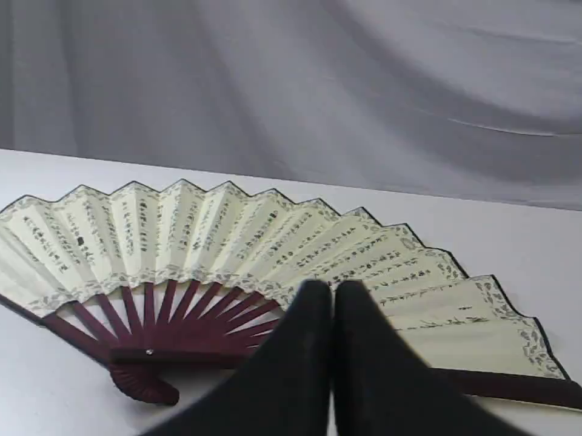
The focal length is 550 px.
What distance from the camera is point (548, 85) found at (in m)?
1.29

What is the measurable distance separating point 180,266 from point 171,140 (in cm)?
98.9

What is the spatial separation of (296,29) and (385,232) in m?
0.86

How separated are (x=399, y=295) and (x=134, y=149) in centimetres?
112.6

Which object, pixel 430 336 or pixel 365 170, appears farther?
pixel 365 170

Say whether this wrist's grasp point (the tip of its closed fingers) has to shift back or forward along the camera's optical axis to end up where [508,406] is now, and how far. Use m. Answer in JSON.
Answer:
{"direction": "forward", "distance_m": 0.262}

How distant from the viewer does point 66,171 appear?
2.267 feet

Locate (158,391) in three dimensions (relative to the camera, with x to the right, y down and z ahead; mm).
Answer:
(-84, 110, 369)

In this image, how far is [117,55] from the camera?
1.35 metres

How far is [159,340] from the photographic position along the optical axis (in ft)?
1.37

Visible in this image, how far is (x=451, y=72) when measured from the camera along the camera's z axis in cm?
130.5

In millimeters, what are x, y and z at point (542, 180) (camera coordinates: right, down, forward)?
(642, -95, 1377)

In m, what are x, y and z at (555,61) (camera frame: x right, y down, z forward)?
(0.628, -0.372, 1.265)

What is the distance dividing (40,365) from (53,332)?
0.04 metres

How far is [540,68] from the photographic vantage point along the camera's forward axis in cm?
127.6

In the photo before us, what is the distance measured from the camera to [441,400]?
0.07 m

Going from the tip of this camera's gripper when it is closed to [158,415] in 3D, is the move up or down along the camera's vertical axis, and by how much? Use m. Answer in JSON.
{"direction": "down", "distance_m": 0.102}

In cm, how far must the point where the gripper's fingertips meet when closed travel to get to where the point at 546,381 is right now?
34.0

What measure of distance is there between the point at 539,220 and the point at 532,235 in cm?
4.2

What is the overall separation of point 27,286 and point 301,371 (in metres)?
0.46

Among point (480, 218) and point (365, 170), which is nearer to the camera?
point (480, 218)

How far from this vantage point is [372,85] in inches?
52.66

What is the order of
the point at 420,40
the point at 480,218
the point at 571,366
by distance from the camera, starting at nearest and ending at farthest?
the point at 571,366, the point at 480,218, the point at 420,40

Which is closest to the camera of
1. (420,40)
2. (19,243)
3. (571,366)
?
(571,366)

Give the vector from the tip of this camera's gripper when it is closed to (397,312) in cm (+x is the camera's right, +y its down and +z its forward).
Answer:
(7.9, 5.6, 33.7)

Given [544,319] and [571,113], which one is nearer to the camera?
[544,319]

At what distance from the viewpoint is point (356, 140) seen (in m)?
1.40
